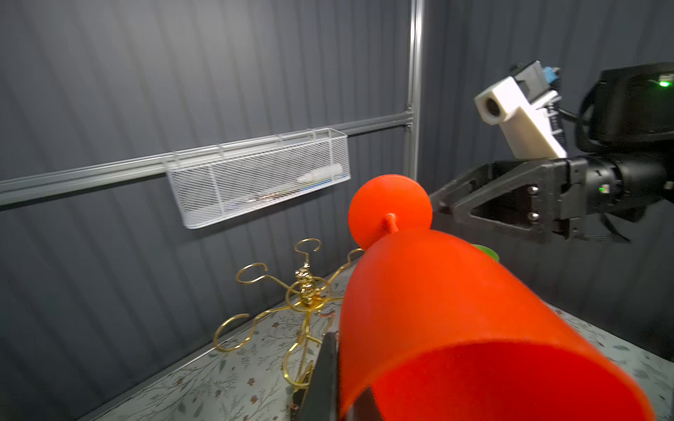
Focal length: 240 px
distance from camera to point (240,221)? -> 61.9 cm
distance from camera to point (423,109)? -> 84.2 cm
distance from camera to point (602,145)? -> 22.5 cm
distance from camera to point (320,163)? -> 58.7 cm
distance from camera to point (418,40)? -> 77.3 cm
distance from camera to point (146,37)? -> 42.2 cm
